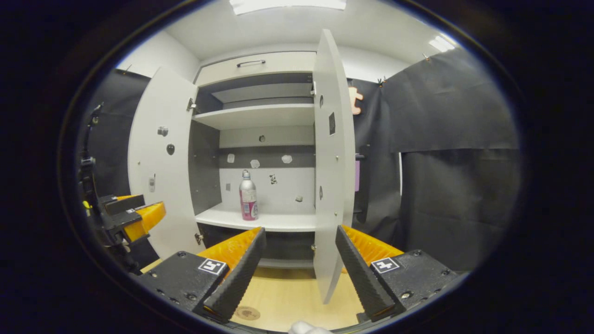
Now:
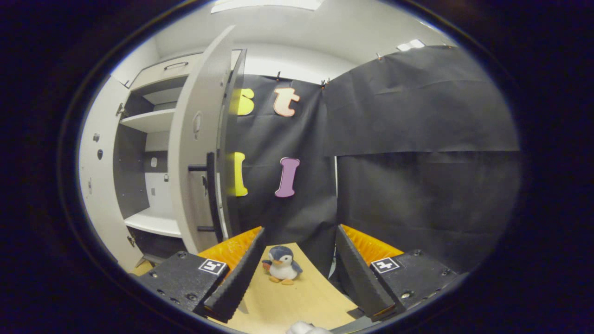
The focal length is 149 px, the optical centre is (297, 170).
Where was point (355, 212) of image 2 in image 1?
[420, 207]
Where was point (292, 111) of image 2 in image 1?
[358, 109]
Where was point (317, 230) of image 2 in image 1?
[380, 224]
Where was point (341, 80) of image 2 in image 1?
[398, 79]
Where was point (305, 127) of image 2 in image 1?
[371, 125]
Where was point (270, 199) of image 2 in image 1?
hidden
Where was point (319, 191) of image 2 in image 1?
[384, 187]
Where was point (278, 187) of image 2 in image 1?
hidden
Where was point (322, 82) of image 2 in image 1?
[379, 81]
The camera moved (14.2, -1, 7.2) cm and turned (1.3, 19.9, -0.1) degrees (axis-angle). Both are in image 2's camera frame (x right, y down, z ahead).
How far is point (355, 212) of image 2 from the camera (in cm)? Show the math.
Match in image 1: (420, 207)
Lens distortion: too large to triangulate
Depth by eye ≈ 80.8 cm
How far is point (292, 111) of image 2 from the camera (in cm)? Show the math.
Match in image 1: (358, 109)
Lens distortion: too large to triangulate
Depth by eye ≈ 101.6 cm
